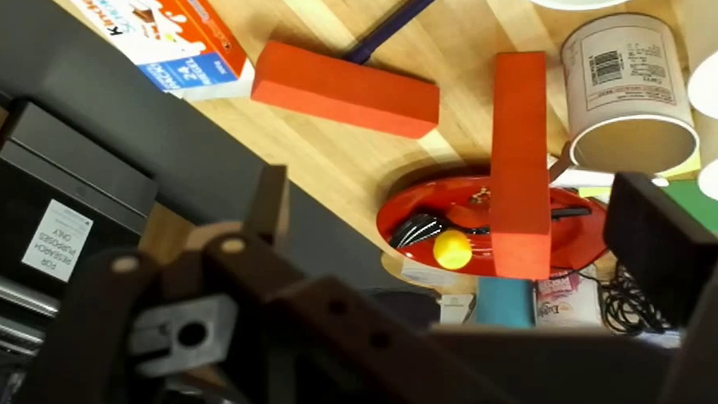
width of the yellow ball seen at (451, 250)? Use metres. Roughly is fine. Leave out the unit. 0.05
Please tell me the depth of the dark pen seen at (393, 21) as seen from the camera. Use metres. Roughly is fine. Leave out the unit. 0.43
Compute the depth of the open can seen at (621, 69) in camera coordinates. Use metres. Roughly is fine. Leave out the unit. 0.37
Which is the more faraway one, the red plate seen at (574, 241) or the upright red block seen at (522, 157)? red plate
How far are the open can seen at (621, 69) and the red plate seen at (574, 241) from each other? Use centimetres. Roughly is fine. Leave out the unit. 33
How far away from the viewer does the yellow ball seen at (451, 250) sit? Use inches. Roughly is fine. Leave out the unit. 27
